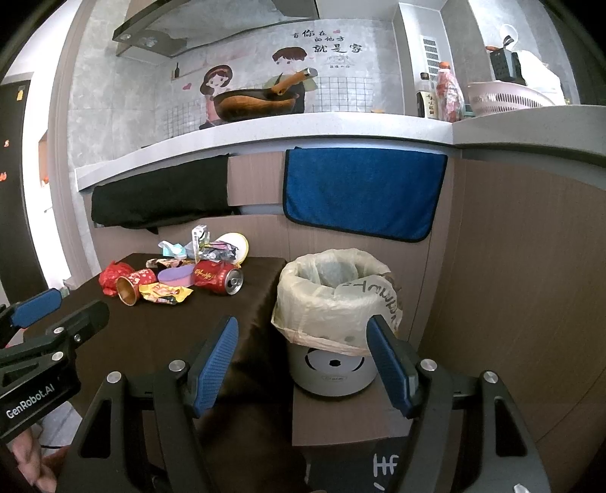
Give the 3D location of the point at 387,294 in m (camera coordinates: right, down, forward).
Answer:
(0.150, 0.066, 0.390)

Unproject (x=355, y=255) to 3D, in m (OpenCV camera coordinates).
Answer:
(0.126, -0.003, 0.544)

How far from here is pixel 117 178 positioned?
0.61 metres

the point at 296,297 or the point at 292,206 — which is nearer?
the point at 296,297

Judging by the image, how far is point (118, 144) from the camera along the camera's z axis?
0.82 metres

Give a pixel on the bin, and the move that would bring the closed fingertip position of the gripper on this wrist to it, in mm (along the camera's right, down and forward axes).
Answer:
(333, 299), offset (50, 33, 250)

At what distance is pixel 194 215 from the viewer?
60.2cm

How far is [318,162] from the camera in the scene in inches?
19.63

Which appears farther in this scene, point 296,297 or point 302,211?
point 302,211

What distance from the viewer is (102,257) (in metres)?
0.78

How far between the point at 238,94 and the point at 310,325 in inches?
27.53

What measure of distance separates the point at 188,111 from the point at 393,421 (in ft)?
5.17

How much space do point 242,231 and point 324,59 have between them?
93.0 centimetres

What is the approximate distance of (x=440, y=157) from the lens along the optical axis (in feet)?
1.44

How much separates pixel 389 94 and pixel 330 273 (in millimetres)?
912

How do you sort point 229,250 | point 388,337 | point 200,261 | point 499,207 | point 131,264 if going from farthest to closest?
point 131,264
point 229,250
point 200,261
point 499,207
point 388,337

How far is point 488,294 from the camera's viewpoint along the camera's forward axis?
32.7 cm

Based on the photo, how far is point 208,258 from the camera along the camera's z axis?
49.0cm
